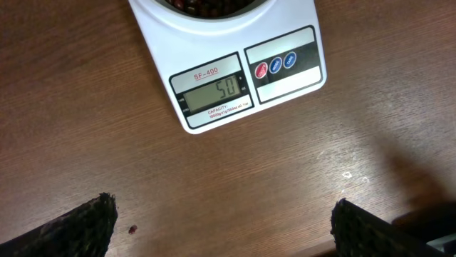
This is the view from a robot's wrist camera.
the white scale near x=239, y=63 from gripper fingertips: 15.3 centimeters
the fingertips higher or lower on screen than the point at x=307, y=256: higher
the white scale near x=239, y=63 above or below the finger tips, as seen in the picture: above
